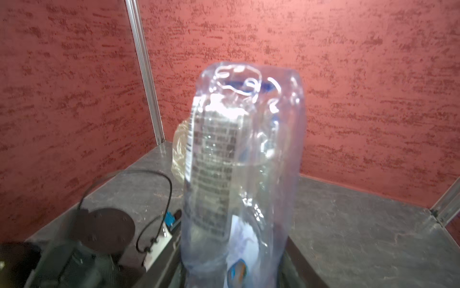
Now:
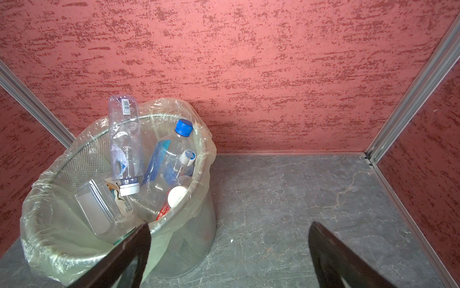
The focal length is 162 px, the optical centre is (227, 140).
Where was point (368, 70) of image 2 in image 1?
[437, 120]
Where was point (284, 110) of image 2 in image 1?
[345, 140]
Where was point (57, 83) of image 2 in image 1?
[174, 82]
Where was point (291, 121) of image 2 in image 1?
[350, 152]
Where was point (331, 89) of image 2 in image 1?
[396, 130]
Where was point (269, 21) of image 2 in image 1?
[348, 65]
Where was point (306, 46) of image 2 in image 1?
[377, 89]
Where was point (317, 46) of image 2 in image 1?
[387, 90]
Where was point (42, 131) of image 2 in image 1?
[147, 112]
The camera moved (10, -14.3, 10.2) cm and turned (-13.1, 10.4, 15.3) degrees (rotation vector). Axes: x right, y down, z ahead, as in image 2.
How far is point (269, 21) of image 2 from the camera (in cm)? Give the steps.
Match in image 1: (348, 65)
Lens distortion: small, but non-square pixels can throw off triangulation
Depth: about 35.9 cm
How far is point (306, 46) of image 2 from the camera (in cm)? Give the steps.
Match in image 1: (377, 89)
Lens distortion: small, but non-square pixels can throw off triangulation
Depth: about 38.8 cm
